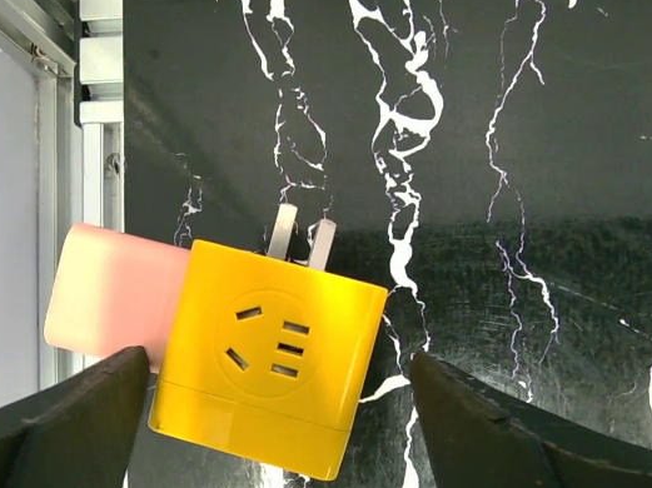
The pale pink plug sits 15.5 centimetres from the camera.
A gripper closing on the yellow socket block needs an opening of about 5.7 centimetres.
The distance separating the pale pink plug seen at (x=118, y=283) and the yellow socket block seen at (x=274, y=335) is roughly 5.4 centimetres.
